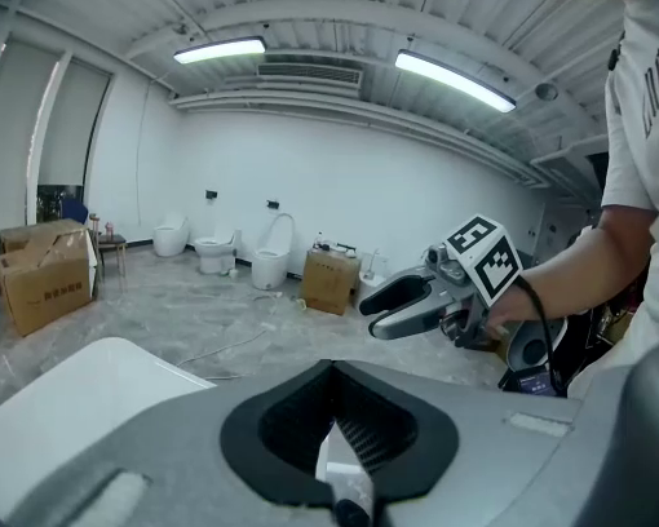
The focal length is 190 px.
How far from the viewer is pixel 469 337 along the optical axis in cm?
21.4

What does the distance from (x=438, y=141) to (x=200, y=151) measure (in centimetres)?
385.5

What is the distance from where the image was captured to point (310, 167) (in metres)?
2.739

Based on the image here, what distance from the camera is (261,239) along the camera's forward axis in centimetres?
300.5

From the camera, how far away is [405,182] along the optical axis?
8.821ft

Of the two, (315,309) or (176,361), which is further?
(315,309)

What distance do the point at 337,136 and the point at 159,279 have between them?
3.104 metres

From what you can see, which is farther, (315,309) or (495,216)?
(495,216)

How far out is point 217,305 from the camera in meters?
1.798

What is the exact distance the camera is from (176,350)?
1.075m

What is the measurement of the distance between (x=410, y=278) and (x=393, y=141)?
3083 mm

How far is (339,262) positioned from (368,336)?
0.868m

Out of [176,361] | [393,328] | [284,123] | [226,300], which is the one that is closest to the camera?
[393,328]

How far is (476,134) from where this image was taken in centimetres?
224.3

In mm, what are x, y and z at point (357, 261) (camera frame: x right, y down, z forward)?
(343, -25, 2384)

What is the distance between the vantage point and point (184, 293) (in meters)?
1.792

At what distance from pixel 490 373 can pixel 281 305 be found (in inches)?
97.73

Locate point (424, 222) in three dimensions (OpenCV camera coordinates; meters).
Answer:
(1.454, -0.626, 2.786)

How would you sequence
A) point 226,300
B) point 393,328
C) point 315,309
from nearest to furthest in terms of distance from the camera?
point 393,328, point 226,300, point 315,309

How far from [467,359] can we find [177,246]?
4373mm

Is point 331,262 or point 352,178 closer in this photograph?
point 331,262

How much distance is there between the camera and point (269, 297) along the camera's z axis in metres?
2.264

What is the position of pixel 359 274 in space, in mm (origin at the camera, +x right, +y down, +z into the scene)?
(415, 149, 2632)
